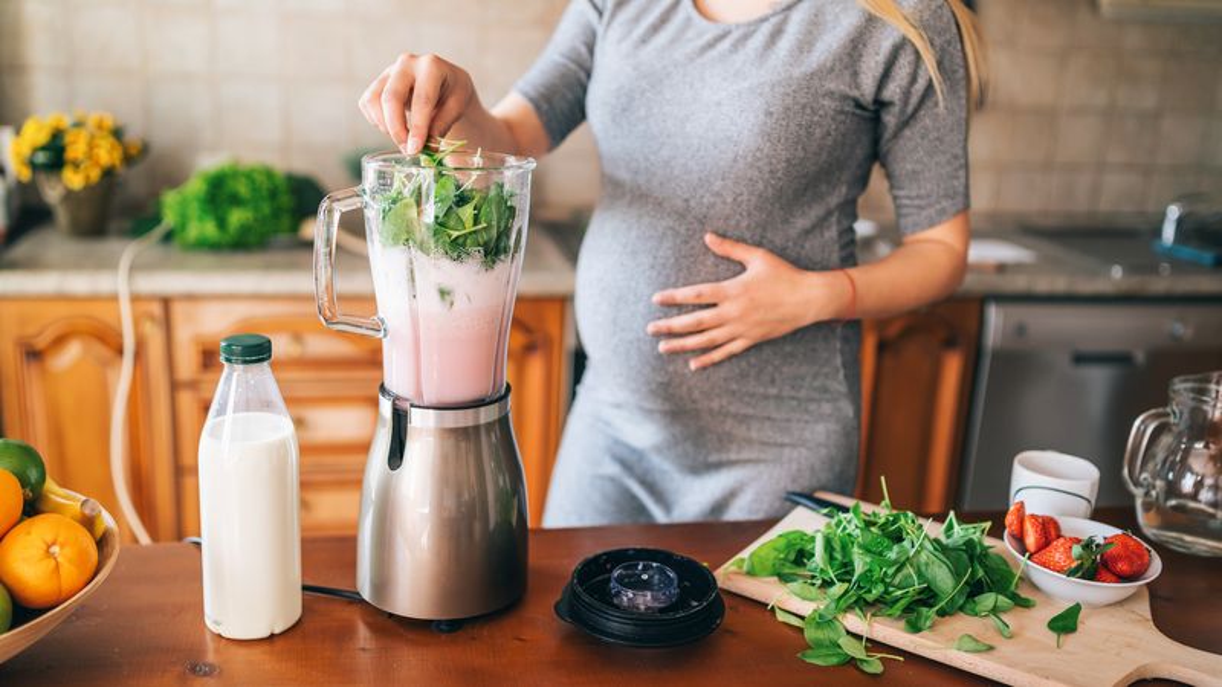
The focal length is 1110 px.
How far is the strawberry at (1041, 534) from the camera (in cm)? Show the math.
Edges: (1033, 514), (1033, 555)
Physical span ≈ 3.6 cm
Apparent span = 555 − 514 = 41 px
Depth = focal length × physical span ÷ apparent span = 1110 × 3.6 ÷ 41 = 97.5 cm
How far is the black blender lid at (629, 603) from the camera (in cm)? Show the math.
Edges: (555, 605), (725, 605)
Physical span ≈ 13.7 cm
Apparent span = 725 − 555 = 170 px
Depth = focal length × physical span ÷ apparent span = 1110 × 13.7 ÷ 170 = 89.5 cm
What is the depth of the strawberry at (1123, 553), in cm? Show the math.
Edges: (1101, 559), (1151, 559)
Physical span ≈ 4.3 cm
Apparent span = 1151 − 1101 = 50 px
Depth = focal length × physical span ÷ apparent span = 1110 × 4.3 ÷ 50 = 95.5 cm
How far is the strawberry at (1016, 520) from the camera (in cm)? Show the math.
Edges: (1019, 501), (1014, 537)
Physical span ≈ 3.3 cm
Apparent span = √((1019 − 1014)² + (537 − 501)²) = 36 px
Depth = focal length × physical span ÷ apparent span = 1110 × 3.3 ÷ 36 = 101.8 cm
